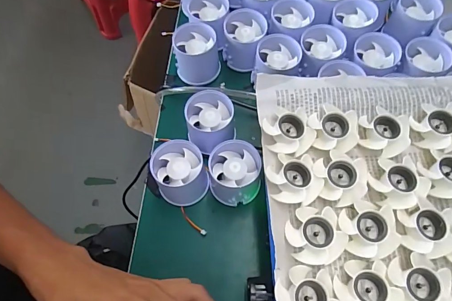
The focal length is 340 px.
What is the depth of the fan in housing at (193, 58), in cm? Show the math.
Endpoints: (197, 22), (197, 86)
True size ≈ 8.0 cm
Size in the image = 86 - 22 = 64 px
Distance = focal length × true size / size in the image = 340 × 8.0 / 64 = 42.5 cm
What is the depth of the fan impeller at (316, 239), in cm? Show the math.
Endpoints: (285, 236), (347, 236)
True size ≈ 4.7 cm
Size in the image = 347 - 285 = 62 px
Distance = focal length × true size / size in the image = 340 × 4.7 / 62 = 25.8 cm
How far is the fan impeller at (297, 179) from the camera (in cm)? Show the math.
Endpoints: (265, 179), (323, 179)
True size ≈ 4.6 cm
Size in the image = 323 - 265 = 58 px
Distance = focal length × true size / size in the image = 340 × 4.6 / 58 = 27.0 cm
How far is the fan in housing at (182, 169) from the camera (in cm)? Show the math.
Endpoints: (179, 139), (179, 207)
True size ≈ 7.1 cm
Size in the image = 207 - 139 = 68 px
Distance = focal length × true size / size in the image = 340 × 7.1 / 68 = 35.5 cm
